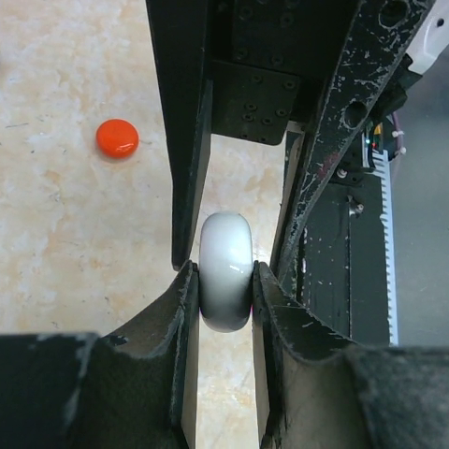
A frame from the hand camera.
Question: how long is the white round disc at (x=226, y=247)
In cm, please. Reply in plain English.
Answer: About 4.5 cm.

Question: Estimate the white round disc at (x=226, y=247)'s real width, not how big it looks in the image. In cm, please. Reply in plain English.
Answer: Roughly 1.9 cm.

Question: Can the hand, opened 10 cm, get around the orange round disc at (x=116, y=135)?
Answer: yes

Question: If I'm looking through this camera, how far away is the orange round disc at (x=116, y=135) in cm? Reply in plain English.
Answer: It's about 42.6 cm away.

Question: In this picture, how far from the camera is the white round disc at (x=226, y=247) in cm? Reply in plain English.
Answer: 13.2 cm.

